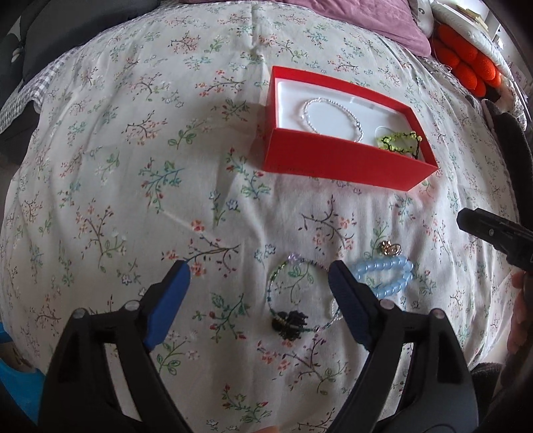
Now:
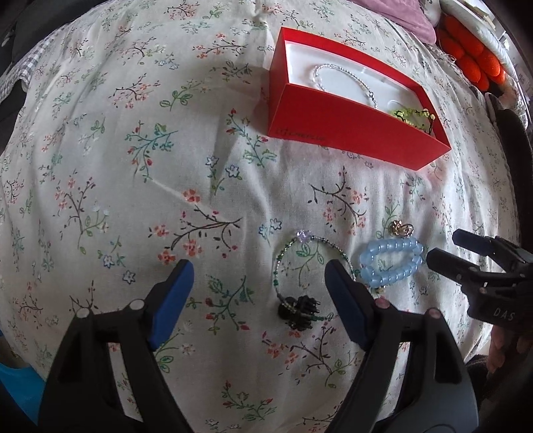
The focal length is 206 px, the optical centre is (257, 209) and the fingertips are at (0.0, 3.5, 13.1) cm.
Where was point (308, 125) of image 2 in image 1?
[298, 161]
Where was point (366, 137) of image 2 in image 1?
[352, 168]
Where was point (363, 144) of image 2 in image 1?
[351, 173]
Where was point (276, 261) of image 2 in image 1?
[270, 281]
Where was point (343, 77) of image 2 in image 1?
[332, 109]
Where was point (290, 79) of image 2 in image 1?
[279, 121]
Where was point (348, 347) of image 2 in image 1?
[338, 357]
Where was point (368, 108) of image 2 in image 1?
[352, 143]
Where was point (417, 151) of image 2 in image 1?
[404, 175]
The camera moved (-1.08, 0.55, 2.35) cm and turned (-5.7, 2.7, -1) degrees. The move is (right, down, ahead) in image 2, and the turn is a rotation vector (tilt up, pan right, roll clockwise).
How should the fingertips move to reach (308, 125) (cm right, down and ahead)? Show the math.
Match in image 1: (298, 161)
Lens distortion: too large to triangulate
Depth ≈ 13.8 cm
Right of the camera ≈ 3.7 cm
Down from the camera ≈ -6.2 cm
From the fingertips = (right, down, depth) − fingertips = (3.7, -6.2, 13.8) − (0.0, 3.5, 13.1) = (3.7, -9.7, 0.7) cm
Between the fingers? no
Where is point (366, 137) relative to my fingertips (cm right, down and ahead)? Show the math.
Match in image 1: (352, 168)
Lens distortion: too large to triangulate
Depth ≈ 14.0 cm
Right of the camera ≈ 8.7 cm
Down from the camera ≈ -5.8 cm
From the fingertips = (right, down, depth) − fingertips = (8.7, -5.8, 14.0) − (0.0, 3.5, 13.1) = (8.7, -9.3, 0.9) cm
Between the fingers? no
